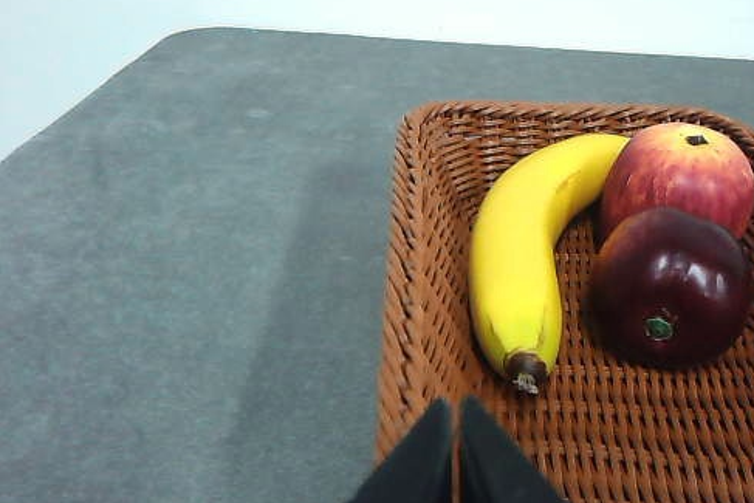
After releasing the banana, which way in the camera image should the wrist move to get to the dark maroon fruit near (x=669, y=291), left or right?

right

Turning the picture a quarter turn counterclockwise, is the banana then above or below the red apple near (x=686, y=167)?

below

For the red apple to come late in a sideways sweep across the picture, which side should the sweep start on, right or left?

left

